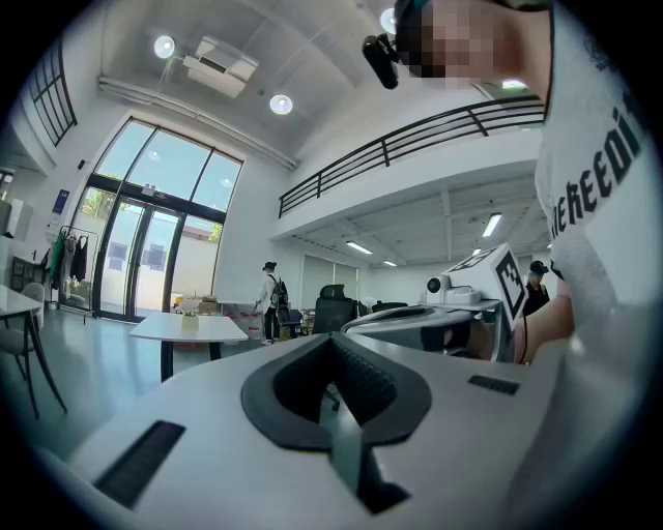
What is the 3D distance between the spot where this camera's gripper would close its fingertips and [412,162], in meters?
2.561

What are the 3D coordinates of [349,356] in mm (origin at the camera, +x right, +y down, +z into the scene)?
(13, 60, 89)

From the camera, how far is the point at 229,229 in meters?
3.347

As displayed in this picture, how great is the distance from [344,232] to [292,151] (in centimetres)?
307.8

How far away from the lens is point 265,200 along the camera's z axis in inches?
160.89

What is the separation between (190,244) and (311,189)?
3116 millimetres

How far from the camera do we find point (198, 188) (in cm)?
293.4

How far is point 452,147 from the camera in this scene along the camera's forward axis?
1464 millimetres

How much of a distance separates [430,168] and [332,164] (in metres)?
2.128

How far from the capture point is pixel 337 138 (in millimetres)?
3320

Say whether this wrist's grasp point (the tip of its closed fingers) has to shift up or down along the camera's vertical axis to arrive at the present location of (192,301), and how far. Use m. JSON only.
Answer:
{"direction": "down", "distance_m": 0.238}

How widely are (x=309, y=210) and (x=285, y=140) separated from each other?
116.67 inches

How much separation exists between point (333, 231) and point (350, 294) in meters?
3.505

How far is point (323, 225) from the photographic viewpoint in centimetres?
371.3

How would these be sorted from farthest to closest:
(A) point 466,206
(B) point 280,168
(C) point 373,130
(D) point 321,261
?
(D) point 321,261 → (B) point 280,168 → (C) point 373,130 → (A) point 466,206

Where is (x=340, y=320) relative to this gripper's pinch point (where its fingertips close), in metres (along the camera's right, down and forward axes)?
(0.105, 0.572, 1.465)

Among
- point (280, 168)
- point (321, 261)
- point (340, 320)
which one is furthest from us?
point (321, 261)

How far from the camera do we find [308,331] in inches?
165.54

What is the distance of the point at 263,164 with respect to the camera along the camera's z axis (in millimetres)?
4030

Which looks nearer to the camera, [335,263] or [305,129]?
[305,129]

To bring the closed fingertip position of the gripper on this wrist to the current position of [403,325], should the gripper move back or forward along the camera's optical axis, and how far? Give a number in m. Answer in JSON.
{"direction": "back", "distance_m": 0.019}

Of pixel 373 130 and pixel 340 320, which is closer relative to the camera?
pixel 340 320

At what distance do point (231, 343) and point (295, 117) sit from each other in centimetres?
561.5

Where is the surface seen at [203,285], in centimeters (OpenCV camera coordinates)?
(-291.3, 56.0, 301.3)

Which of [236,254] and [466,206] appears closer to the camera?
[466,206]

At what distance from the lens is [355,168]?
2.730 meters

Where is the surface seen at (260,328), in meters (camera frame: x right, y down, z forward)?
(-1.568, 1.541, 3.213)
